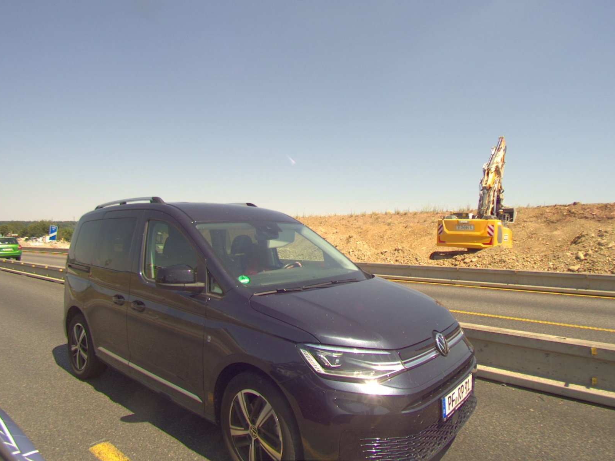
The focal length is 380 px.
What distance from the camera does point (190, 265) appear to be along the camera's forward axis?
5.06 m

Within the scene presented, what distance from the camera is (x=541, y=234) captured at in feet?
109

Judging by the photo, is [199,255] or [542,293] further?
[542,293]

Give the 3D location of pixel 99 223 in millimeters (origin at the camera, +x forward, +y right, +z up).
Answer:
(3943, -2160, 70)

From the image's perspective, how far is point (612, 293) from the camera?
8772 millimetres

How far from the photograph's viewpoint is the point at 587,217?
32.8 meters

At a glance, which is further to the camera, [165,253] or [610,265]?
[610,265]

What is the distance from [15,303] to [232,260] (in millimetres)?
7181

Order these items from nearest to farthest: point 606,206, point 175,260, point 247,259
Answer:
point 247,259
point 175,260
point 606,206

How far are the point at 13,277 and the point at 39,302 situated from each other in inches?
302

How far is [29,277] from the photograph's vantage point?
1412cm

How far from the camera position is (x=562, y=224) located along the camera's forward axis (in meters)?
33.4

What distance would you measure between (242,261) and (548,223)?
37.3 meters

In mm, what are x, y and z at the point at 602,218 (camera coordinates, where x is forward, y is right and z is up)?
(32131, 24411, 956)

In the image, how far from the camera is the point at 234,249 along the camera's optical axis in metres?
4.68

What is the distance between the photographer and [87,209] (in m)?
4.35

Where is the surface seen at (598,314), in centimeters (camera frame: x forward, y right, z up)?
(684, 512, -143)

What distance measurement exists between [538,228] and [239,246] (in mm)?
36381

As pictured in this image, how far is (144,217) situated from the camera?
170 inches

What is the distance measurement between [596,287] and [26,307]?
12.8 meters

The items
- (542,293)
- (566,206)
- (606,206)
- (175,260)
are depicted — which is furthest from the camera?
(566,206)

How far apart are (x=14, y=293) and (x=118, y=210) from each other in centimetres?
856

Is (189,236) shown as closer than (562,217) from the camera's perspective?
Yes
